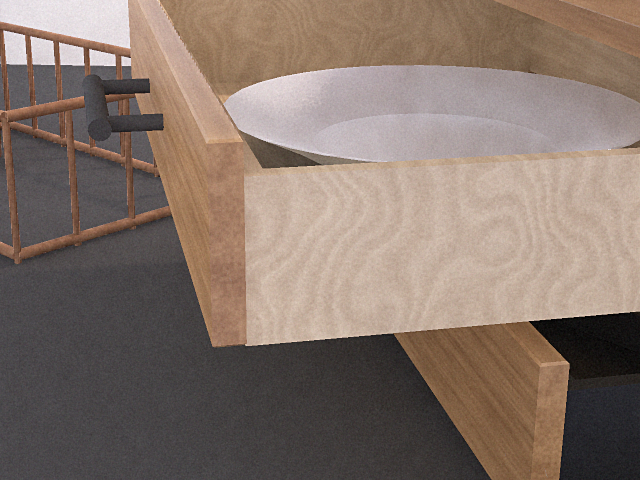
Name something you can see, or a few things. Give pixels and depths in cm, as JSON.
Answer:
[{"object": "plate", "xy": [431, 114], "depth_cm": 68.8}]

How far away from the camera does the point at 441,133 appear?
645mm

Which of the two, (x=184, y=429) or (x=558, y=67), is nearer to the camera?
(x=184, y=429)

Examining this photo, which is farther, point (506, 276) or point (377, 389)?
point (377, 389)

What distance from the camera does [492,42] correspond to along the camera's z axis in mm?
822

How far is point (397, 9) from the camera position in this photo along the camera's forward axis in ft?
2.618

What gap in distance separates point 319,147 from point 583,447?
241mm

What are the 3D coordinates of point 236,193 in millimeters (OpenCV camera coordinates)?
(-28, -15, 373)

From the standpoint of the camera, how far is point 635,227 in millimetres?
413

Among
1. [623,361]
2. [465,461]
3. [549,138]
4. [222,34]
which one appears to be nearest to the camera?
[465,461]

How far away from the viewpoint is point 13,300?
70.5 centimetres

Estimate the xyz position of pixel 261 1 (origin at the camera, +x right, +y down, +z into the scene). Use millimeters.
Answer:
(-40, -164, 775)

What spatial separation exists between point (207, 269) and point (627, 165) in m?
0.154

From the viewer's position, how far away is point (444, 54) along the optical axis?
0.817 meters

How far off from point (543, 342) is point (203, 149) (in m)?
0.158

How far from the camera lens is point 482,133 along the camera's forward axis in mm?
646

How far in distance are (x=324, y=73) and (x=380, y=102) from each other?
0.135 feet

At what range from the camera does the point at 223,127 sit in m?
0.381
